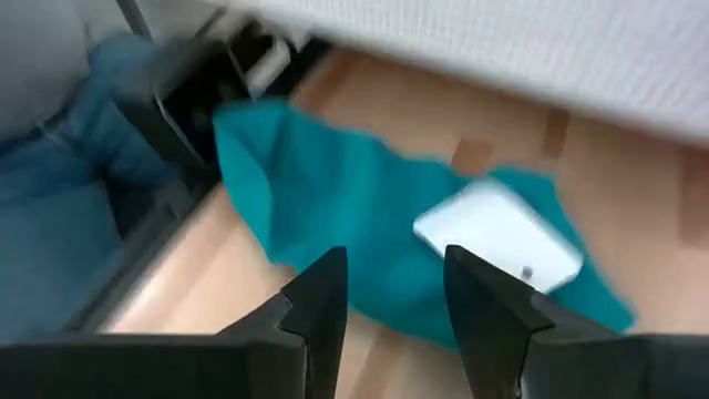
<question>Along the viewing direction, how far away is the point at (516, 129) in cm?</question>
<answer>17.0</answer>
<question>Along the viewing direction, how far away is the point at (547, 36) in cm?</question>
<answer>10.4</answer>
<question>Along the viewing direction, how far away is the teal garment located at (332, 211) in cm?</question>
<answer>13.9</answer>
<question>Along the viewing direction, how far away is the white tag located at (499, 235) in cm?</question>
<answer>12.0</answer>
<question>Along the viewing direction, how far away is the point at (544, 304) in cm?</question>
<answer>6.8</answer>
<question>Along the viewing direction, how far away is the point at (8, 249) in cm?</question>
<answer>42.2</answer>
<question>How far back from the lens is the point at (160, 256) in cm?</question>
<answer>15.6</answer>
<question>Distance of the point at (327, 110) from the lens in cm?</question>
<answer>19.5</answer>
